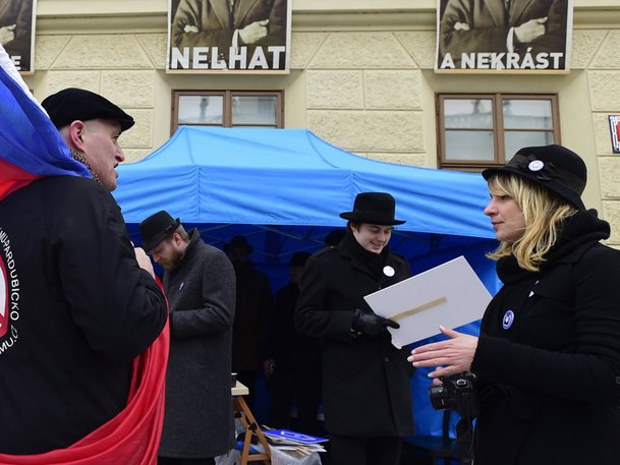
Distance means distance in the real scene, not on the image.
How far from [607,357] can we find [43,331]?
4.33 ft

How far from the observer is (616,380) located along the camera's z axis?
5.13 feet

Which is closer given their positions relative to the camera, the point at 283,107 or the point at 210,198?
the point at 210,198

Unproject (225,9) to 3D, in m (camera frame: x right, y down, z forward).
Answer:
(-1.08, -2.79, 8.08)

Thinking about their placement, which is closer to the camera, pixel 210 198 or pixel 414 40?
pixel 210 198

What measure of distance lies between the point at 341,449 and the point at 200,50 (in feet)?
20.4

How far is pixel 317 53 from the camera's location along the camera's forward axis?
8156mm

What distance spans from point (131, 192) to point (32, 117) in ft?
10.9

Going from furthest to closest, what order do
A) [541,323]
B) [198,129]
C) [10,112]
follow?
1. [198,129]
2. [541,323]
3. [10,112]

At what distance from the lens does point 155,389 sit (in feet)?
5.22

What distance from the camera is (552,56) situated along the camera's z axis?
8.19 m

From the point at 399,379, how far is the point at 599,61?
21.7 feet

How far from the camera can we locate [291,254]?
6562 mm

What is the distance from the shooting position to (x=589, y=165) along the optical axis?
804cm

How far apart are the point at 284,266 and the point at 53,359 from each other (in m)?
5.47

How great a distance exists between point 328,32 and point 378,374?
6.08 m

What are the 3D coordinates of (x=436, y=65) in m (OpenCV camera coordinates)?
(1.52, -2.03, 8.15)

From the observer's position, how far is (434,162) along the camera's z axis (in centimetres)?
801

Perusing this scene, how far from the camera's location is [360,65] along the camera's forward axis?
321 inches

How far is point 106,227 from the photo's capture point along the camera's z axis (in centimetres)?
142

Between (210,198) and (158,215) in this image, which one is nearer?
(158,215)

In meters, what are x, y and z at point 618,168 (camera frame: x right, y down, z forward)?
(3.58, -0.73, 7.96)

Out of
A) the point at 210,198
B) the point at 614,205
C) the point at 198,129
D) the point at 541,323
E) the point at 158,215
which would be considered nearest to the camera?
the point at 541,323
